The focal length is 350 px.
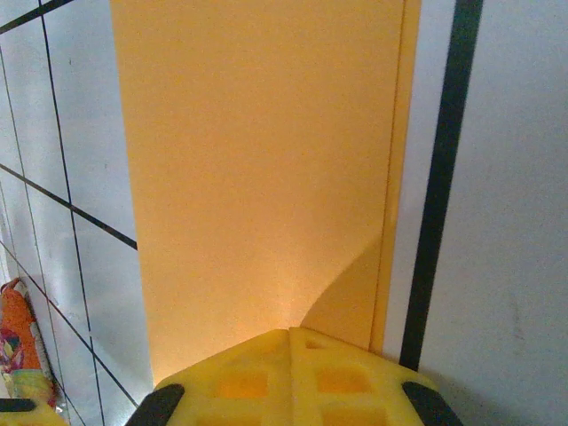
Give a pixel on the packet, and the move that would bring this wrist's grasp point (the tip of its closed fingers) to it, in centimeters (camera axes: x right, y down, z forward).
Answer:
[18,346], offset (-24.3, 8.3, 22.2)

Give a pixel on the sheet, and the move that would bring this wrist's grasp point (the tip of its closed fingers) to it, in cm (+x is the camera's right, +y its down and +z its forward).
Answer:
(257, 169), offset (-0.8, -4.5, -1.4)

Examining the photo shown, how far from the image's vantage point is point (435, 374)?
0.197 feet

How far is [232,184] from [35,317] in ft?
1.074

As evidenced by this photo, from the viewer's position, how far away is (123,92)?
0.365 ft

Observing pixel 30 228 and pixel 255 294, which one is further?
pixel 30 228

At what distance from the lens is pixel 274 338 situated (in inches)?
3.22

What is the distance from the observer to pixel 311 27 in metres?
0.062

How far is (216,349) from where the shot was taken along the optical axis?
110 mm

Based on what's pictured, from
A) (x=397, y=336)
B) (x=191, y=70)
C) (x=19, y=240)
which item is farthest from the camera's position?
(x=19, y=240)

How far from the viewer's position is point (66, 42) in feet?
0.432

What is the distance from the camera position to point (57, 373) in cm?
30.6

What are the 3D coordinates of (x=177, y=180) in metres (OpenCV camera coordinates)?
(-0.031, -0.011, 0.102)

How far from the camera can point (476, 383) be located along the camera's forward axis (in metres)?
0.055

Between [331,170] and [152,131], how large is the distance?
0.212 ft

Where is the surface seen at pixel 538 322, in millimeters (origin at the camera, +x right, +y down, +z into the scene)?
(35, 14, 48)

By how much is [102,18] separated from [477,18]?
4.36 inches

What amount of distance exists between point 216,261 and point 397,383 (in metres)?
0.056

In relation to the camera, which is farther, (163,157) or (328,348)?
(163,157)
